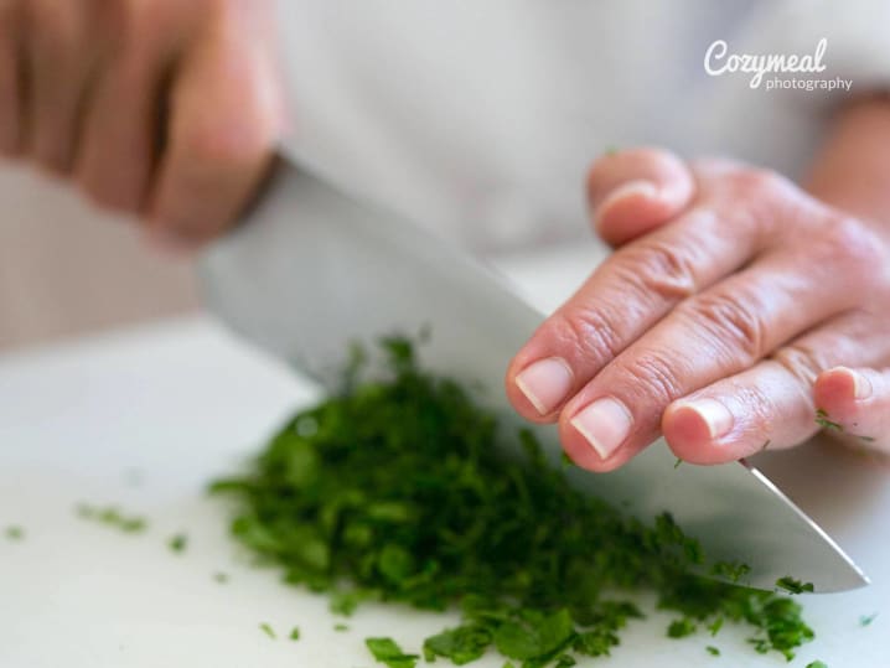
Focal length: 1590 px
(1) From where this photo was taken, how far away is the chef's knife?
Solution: about 14.7 inches
